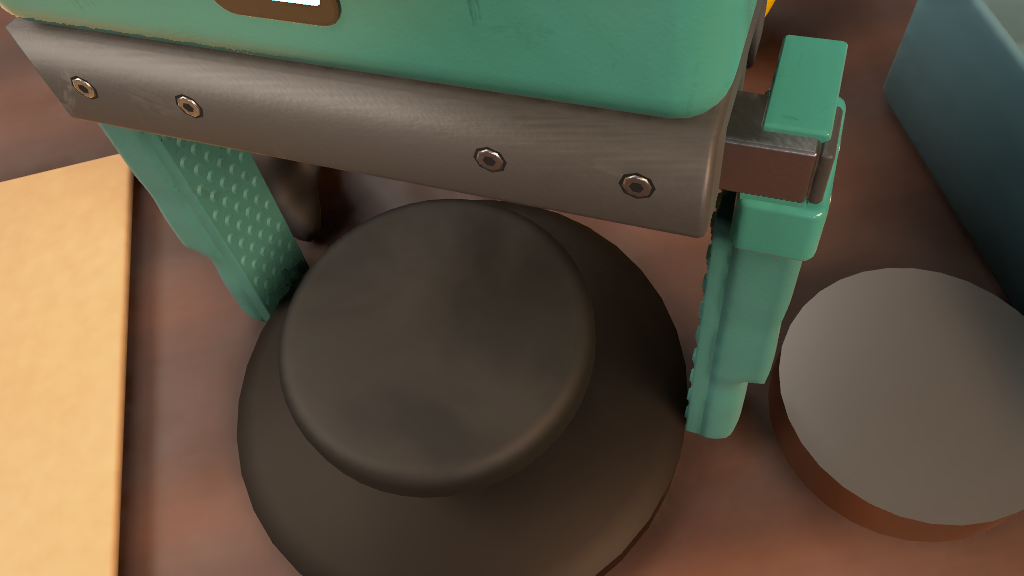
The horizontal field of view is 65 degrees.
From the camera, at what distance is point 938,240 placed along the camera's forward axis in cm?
20.9

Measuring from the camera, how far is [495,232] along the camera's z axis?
17.8 cm

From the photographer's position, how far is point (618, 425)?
0.597ft

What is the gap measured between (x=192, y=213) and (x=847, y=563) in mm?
163

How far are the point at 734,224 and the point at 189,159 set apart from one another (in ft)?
0.38

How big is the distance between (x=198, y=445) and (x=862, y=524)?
0.521 feet

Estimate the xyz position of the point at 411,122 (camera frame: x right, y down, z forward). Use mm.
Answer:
(-14, -23, 111)

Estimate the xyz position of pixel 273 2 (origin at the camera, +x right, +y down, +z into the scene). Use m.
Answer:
(-0.029, -0.035, 0.099)

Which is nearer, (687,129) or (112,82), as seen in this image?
(687,129)

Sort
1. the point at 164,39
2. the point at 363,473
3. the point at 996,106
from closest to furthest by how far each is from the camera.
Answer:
the point at 164,39, the point at 363,473, the point at 996,106

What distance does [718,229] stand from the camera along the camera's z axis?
127 mm

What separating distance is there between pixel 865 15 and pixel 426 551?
0.21 meters

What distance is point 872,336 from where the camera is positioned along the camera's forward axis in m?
0.18

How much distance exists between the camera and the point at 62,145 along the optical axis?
26.3 cm

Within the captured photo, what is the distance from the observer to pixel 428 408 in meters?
0.16

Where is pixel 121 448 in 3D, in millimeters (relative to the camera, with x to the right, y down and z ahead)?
(-97, 40, 200)

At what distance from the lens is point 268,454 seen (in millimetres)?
188

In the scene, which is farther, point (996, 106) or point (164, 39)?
point (996, 106)

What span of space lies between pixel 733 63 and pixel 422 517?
4.85 inches

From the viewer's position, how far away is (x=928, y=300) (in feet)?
0.61

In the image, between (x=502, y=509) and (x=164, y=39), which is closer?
(x=164, y=39)

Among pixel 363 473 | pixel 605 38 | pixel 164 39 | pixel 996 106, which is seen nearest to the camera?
pixel 605 38

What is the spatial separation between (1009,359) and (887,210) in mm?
54
